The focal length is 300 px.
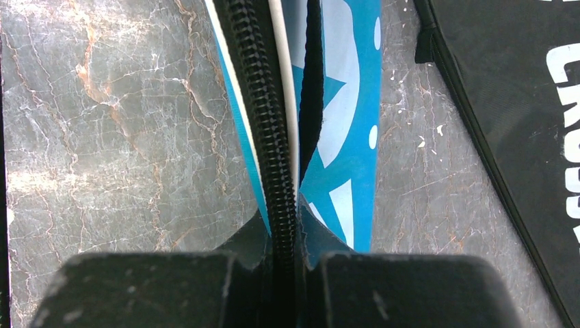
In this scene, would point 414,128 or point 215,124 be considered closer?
point 215,124

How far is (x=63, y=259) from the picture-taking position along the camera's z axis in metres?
0.210

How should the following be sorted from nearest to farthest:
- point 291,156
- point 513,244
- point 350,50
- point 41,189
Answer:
point 291,156, point 350,50, point 41,189, point 513,244

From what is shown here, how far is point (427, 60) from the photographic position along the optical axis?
0.264 metres

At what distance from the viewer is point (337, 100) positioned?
5.88 inches

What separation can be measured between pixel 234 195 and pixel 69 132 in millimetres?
122

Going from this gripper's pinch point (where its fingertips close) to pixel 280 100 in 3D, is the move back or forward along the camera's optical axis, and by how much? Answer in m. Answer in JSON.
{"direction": "back", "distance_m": 0.077}

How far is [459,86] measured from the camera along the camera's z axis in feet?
0.897

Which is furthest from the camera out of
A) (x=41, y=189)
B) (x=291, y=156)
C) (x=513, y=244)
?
(x=513, y=244)

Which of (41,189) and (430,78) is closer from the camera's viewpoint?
(41,189)

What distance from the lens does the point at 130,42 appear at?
20.2 cm

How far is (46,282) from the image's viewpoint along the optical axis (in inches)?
8.22

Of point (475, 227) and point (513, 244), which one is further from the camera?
point (513, 244)

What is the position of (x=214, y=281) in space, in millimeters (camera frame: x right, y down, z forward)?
(-8, 13, 32)

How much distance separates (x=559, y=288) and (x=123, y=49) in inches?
21.08

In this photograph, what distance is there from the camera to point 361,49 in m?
0.155

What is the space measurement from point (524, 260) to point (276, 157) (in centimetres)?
42.9

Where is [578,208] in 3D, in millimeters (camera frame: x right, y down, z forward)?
(331, 50, 336)

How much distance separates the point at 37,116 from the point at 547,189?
47.2 cm

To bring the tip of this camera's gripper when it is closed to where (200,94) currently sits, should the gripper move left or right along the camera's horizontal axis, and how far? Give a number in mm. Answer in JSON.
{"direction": "left", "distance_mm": 64}

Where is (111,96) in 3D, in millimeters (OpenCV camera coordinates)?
(-122, -47, 203)

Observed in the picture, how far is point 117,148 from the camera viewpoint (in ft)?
0.687

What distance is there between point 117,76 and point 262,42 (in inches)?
7.12

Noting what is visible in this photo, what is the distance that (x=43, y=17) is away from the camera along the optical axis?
0.186m

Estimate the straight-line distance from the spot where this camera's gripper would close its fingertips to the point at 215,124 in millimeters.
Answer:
106

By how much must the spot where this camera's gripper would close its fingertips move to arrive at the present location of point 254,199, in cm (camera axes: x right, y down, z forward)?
(-2.7, 1.2, 9.6)

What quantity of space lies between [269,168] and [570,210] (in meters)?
0.420
